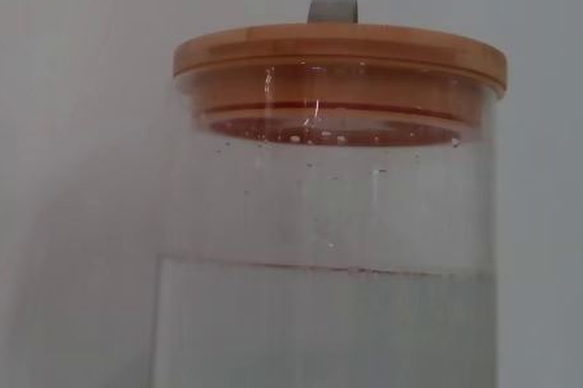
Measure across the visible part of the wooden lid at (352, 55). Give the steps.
Real size ≈ 13.0 cm
Endpoints: (182, 44), (505, 65)
Size in pixels = √((505 − 182)² + (65 − 44)²) = 324 px
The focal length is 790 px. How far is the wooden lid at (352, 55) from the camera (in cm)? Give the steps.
Distance = focal length × real size / size in pixels = 790 × 13.0 / 324 = 31.7 cm
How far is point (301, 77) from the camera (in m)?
0.297
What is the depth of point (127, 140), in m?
0.434
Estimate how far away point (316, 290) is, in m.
0.286
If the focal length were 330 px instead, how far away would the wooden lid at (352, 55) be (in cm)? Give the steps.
Distance = focal length × real size / size in pixels = 330 × 13.0 / 324 = 13.2 cm
